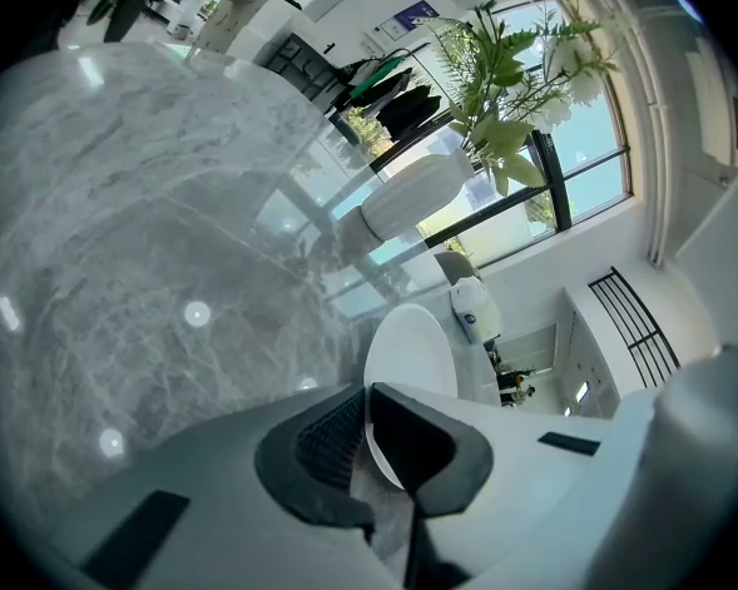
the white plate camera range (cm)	16
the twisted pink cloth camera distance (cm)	Not in view
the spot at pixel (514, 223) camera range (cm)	255
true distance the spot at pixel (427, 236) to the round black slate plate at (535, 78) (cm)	Not in the image
